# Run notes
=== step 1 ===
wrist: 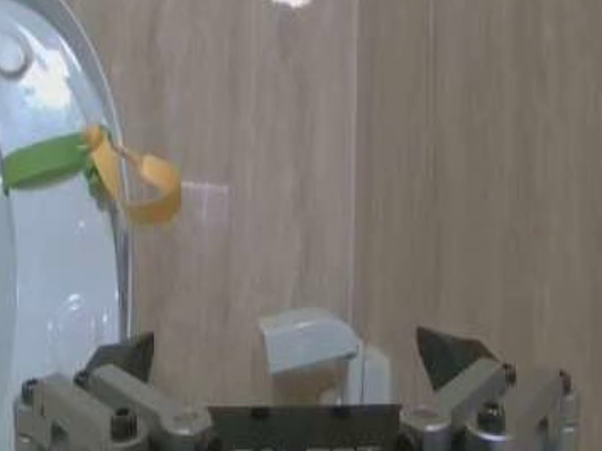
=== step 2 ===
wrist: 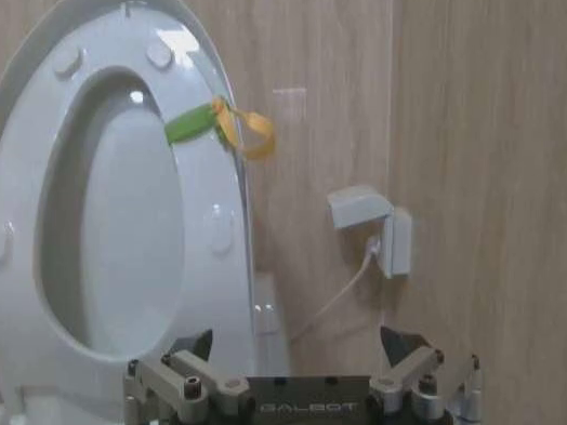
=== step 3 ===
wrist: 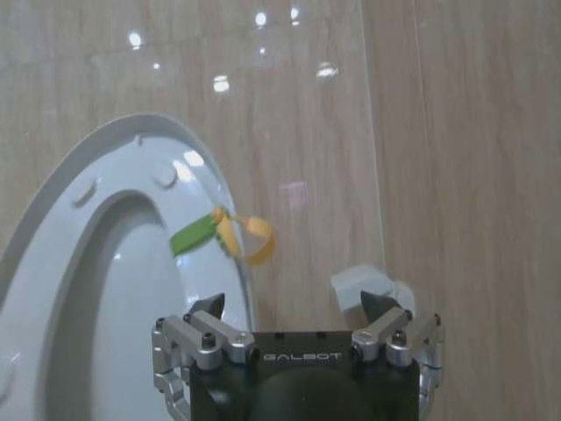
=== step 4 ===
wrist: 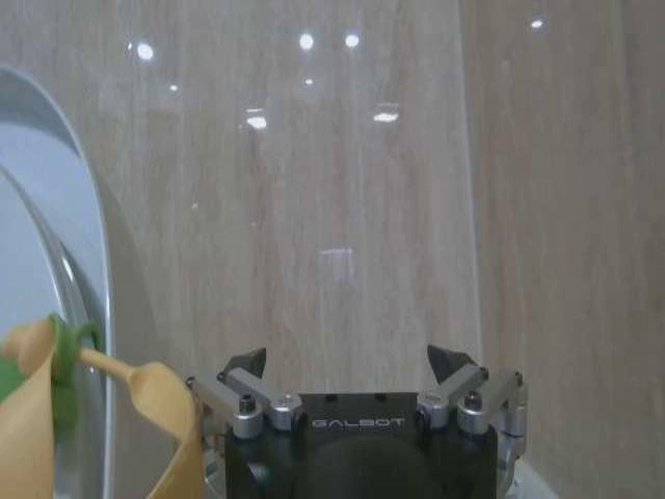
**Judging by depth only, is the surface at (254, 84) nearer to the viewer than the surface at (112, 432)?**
No.

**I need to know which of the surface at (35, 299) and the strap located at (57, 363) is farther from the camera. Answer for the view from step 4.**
The surface at (35, 299).

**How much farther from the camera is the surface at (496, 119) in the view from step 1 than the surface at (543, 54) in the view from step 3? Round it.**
22cm.

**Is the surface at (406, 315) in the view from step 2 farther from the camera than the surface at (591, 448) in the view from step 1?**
Yes.

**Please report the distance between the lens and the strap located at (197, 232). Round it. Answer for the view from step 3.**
Roughly 40cm.

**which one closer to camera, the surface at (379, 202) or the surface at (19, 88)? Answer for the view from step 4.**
The surface at (19, 88).

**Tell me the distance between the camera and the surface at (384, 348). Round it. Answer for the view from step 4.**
Roughly 49cm.

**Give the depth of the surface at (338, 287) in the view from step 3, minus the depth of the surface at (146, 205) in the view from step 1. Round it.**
18cm.

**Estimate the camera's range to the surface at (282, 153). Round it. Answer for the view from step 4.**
Roughly 50cm.

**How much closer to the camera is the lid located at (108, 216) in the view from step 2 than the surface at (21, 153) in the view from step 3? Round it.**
19cm.

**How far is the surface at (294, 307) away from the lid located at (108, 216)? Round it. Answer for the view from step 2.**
Roughly 48cm.

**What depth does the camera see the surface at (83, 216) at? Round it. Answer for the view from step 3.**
Roughly 43cm.

